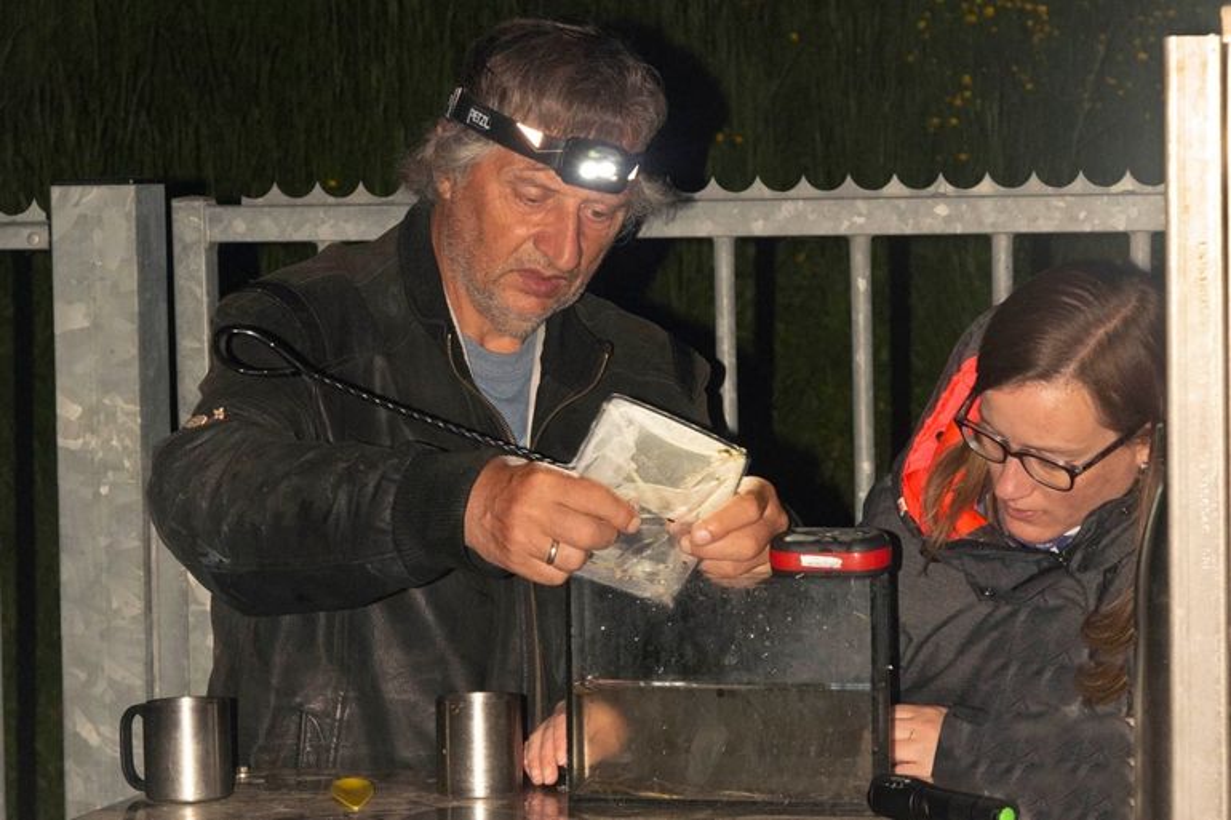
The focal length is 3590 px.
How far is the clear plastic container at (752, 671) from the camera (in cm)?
292.0
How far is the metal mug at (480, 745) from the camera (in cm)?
306.7
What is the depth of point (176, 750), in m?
3.088
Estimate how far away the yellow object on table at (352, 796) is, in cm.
302.0
